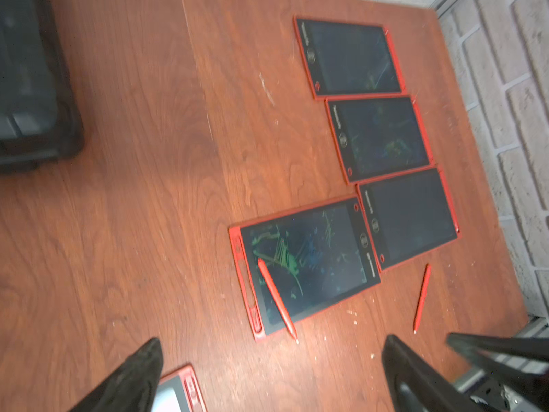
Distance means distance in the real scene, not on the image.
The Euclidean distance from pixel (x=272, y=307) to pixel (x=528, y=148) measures 59.8 cm.
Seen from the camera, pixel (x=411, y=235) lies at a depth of 40.7 cm.
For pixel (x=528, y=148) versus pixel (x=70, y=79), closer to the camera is pixel (x=70, y=79).
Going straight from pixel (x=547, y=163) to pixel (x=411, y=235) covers 32.2 cm.
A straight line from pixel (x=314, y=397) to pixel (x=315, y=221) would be 22.6 cm long.
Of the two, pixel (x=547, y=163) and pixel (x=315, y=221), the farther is pixel (x=547, y=163).
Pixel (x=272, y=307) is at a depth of 30.8 cm.
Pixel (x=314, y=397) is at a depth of 31.1 cm.
